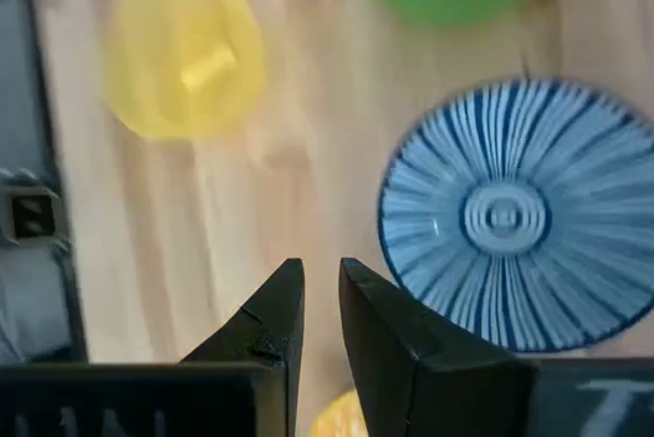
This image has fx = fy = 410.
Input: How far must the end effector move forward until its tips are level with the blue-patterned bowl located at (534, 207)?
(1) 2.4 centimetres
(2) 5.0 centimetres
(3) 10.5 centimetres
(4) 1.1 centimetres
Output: 3
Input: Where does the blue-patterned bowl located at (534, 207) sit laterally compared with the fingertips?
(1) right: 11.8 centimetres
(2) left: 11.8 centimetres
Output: 1
